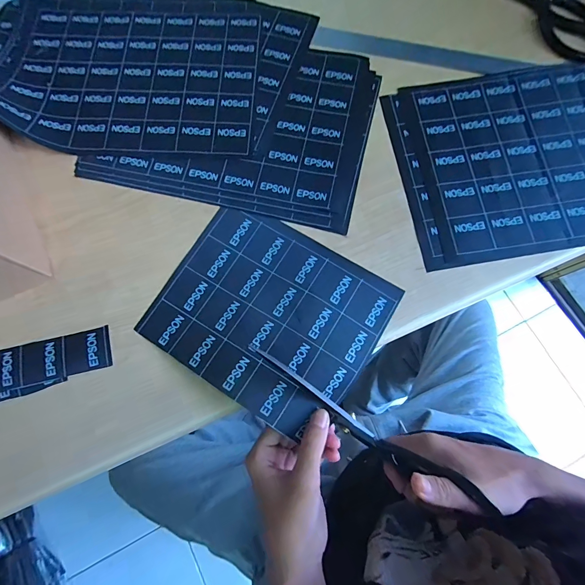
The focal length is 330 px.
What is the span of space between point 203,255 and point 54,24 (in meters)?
0.37

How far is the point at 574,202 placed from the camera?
0.35 m

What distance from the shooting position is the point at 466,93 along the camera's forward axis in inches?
15.14

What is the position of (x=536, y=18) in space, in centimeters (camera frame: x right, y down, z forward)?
(29.6, -33.2, 40.5)

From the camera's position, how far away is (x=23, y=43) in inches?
16.10

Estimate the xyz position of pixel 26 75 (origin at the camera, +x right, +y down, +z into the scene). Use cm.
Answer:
(-31.5, -25.7, 39.6)

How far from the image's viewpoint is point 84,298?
0.34 metres

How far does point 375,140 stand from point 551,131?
193 millimetres

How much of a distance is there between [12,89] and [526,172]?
58.0 centimetres

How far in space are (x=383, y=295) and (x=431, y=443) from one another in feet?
0.46

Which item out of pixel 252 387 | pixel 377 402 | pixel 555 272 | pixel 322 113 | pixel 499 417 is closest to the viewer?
pixel 252 387

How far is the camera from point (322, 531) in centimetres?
28.1

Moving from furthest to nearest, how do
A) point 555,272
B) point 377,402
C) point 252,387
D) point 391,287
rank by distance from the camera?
point 555,272, point 377,402, point 391,287, point 252,387

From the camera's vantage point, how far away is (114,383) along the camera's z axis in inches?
12.39

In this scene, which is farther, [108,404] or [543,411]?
[543,411]

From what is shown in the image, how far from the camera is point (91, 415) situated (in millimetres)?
309

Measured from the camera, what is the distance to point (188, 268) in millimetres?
341

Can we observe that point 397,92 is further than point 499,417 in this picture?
No

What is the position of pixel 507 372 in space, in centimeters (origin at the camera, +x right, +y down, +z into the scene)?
(73.2, 27.2, 113.8)

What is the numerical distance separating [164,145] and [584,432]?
1341 millimetres

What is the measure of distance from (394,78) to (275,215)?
22.2cm

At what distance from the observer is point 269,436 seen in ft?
0.98

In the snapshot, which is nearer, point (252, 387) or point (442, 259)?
point (252, 387)
